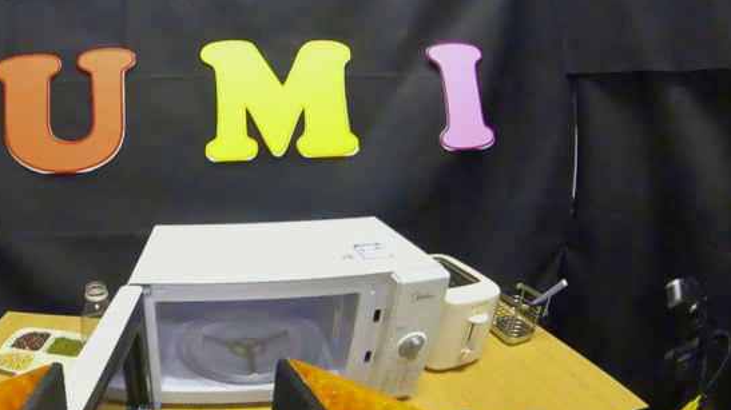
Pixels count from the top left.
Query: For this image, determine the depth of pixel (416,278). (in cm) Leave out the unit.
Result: 50.4
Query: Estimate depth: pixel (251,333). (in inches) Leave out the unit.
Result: 26.0
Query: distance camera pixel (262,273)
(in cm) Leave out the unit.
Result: 48.2
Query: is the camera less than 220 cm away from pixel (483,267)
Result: Yes
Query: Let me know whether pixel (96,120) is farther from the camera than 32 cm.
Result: Yes
